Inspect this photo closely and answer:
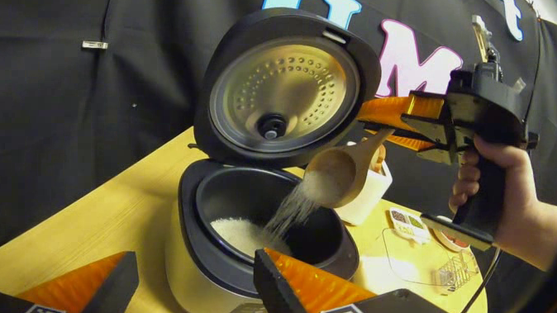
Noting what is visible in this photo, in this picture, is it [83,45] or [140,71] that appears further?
[140,71]

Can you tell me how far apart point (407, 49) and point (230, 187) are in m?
0.806

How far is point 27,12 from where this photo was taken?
1.056 feet

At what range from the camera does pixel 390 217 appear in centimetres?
78.1

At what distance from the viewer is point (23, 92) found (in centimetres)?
42.6

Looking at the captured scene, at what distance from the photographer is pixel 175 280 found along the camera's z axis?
253 millimetres

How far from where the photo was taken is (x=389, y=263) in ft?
1.654

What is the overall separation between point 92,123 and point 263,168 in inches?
29.33

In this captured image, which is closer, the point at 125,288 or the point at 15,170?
the point at 125,288

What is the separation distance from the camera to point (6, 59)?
0.327m

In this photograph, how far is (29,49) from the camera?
0.388 m

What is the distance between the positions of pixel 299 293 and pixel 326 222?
28.4 centimetres

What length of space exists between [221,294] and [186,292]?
0.058 m

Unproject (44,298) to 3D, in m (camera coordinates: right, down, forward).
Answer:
(-0.085, 0.071, 0.060)

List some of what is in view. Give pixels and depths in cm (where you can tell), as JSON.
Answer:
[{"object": "rice cooker", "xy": [197, 278], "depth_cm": 21.9}, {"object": "wooden spoon", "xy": [340, 172]}, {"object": "wire basket", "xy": [449, 274]}]

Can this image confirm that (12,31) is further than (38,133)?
No

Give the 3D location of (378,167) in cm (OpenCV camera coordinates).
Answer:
(25.5, 3.4, 63.0)

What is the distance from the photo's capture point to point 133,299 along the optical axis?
0.258 metres
